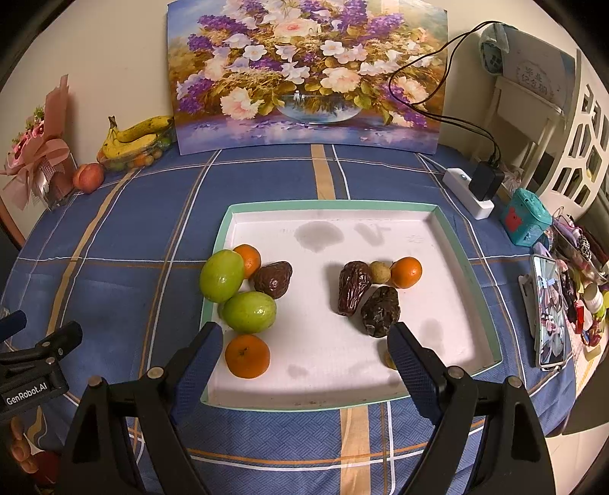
| nearer item, the flower painting vs the dark wrinkled fruit @ column 356, row 277 | The dark wrinkled fruit. |
| grip width for the dark wrinkled fruit @ column 356, row 277 | 2.8 cm. |
| the dark wrinkled fruit @ column 356, row 277 major axis length | 5.0 cm. |
